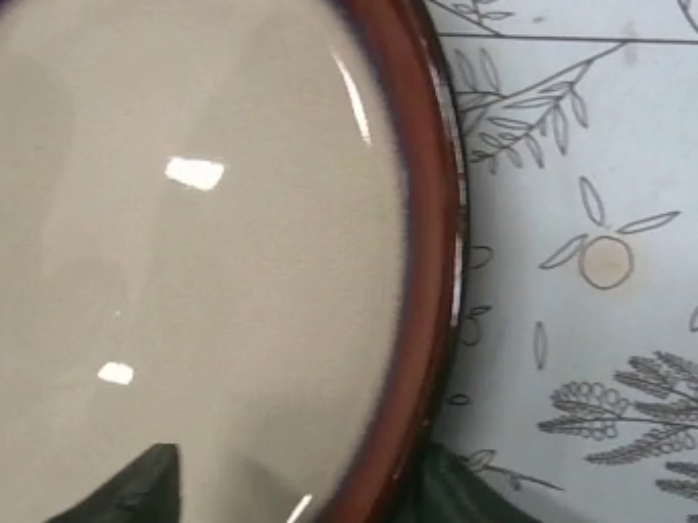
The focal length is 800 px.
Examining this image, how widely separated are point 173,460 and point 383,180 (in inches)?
2.59

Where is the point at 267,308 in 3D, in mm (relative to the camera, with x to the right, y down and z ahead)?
(-17, 10, 165)

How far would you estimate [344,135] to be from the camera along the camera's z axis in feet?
0.533

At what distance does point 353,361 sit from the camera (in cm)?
15.4

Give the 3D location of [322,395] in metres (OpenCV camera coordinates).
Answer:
(-0.005, 0.027, 0.156)

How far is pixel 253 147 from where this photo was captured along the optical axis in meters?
0.173

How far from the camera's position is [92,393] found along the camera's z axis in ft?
0.622

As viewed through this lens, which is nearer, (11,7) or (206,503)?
(206,503)

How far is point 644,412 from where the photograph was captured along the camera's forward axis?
0.135 meters

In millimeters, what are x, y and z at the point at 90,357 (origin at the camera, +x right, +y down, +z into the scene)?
(-64, 23, 192)

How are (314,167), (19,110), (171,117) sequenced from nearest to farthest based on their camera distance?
(314,167) < (171,117) < (19,110)

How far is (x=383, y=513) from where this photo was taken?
0.432 ft

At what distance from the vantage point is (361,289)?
0.156 meters

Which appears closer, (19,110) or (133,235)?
(133,235)

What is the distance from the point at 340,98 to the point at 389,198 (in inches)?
0.95

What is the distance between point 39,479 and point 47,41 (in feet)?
0.373

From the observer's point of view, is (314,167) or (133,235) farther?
(133,235)

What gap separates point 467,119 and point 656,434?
0.070m

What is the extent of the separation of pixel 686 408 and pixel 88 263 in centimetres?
13.9

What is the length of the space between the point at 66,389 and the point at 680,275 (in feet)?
0.466

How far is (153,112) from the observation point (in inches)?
7.47

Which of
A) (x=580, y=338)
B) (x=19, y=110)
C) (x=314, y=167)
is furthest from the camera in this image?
(x=19, y=110)

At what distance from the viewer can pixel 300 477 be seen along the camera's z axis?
15.5 cm
